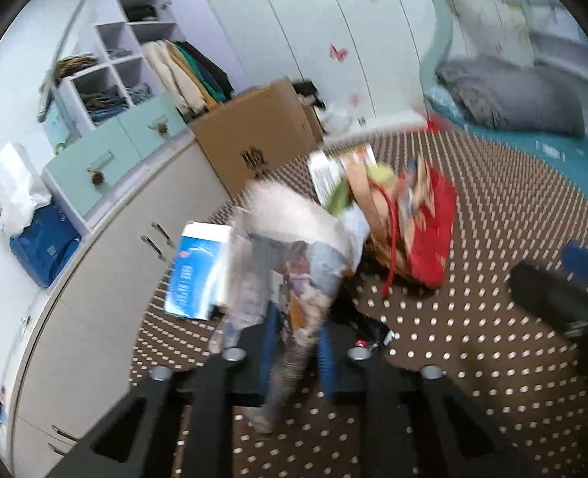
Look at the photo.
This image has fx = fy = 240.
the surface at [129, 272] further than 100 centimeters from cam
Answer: no
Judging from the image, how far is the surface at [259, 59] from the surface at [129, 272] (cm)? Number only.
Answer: 146.1
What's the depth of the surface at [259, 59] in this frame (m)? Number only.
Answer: 1.247
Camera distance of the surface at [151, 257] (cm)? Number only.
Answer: 71.8
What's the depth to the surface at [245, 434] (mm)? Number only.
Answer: 119
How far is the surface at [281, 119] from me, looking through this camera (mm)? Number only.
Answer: 899
